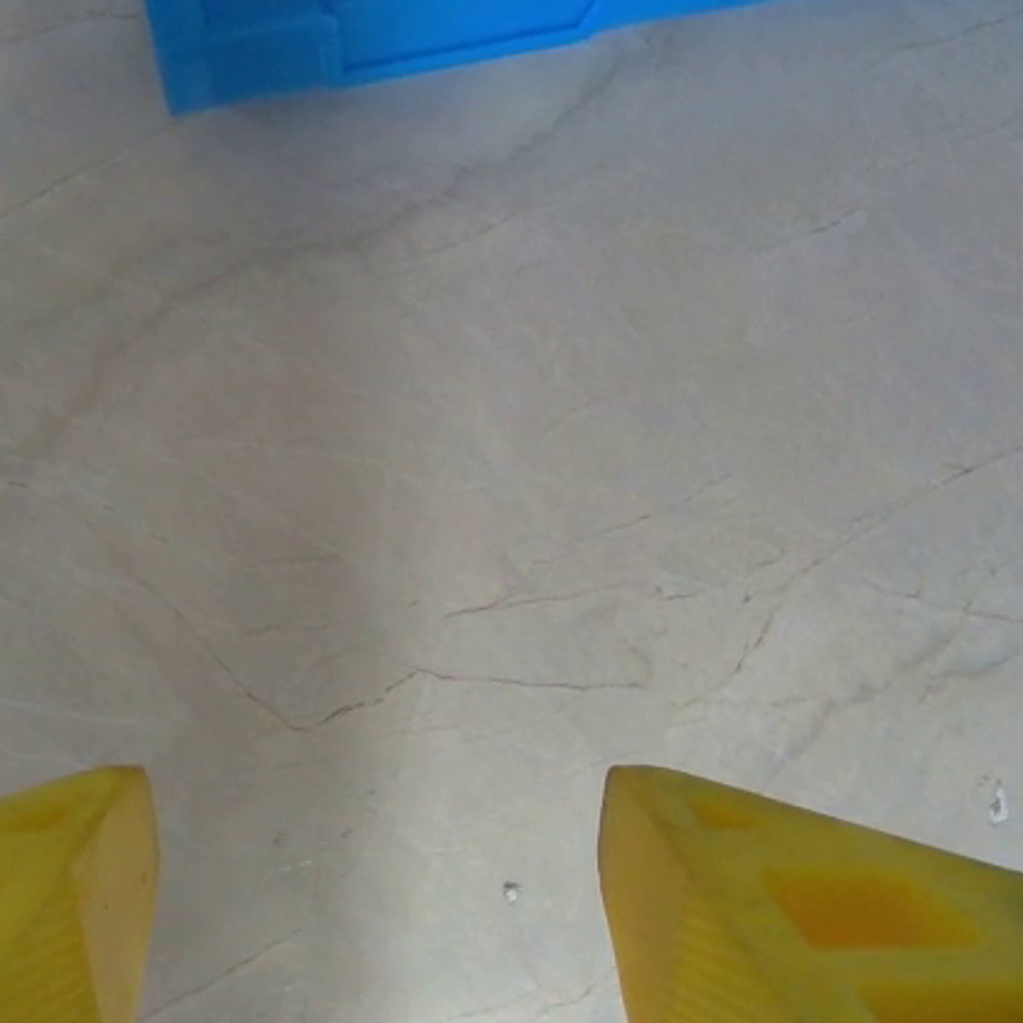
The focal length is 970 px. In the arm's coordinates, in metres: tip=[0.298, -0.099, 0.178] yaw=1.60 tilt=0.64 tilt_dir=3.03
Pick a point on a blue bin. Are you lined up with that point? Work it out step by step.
Blue bin: pixel (249, 20)
Going straight down, the gripper lands at: (311, 703)
Offset right in the image ≈ -0.017 m
Offset up in the image ≈ 0.152 m
Image right, in the arm's axes = (cos(yaw), sin(yaw)) = (cos(1.60), sin(1.60)) = (-0.029, 1.000)
Image up, in the arm's axes = (-sin(yaw), cos(yaw)) = (-1.000, -0.029)
Move = offset right · image right + offset up · image up = -0.017 · (-0.029, 1.000) + 0.152 · (-1.000, -0.029) = (-0.152, -0.021) m
New position = tip + move = (0.298, -0.099) + (-0.152, -0.021) = (0.146, -0.120) m
Distance to move = √((-0.152)² + (-0.021)²) = 0.153 m
Lined up (within 0.02 m)? 0.153 ≥ 0.02, so no
